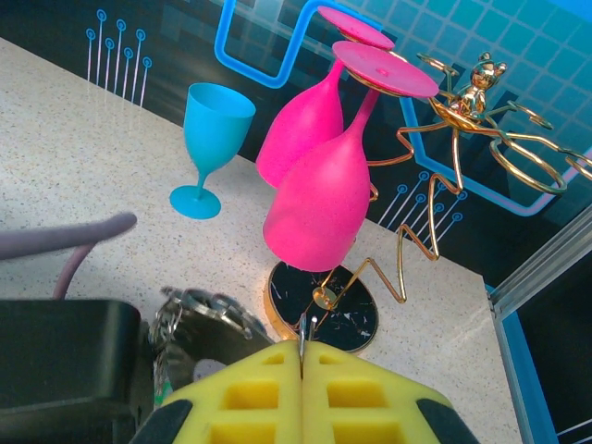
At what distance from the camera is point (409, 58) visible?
0.528 m

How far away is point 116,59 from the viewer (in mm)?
642

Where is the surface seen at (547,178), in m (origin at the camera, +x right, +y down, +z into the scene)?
(0.396, -0.074, 0.569)

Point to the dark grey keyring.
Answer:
(208,326)

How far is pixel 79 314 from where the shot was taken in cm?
11.6

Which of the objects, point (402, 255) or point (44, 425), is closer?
point (44, 425)

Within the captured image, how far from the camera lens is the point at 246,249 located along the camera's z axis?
0.508 meters

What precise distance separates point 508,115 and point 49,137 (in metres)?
0.678

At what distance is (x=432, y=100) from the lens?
0.916 feet

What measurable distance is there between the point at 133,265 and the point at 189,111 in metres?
0.192

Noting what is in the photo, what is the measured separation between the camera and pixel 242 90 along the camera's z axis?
0.618m

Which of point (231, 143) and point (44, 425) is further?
point (231, 143)

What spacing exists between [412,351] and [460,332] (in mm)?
114

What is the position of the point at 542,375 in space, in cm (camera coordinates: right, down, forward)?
(37.4, 22.8, 54.7)

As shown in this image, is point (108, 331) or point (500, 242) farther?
point (500, 242)

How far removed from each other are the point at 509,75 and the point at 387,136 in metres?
0.189

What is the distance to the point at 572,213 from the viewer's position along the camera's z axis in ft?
1.931

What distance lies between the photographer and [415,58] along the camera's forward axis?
1.725 ft
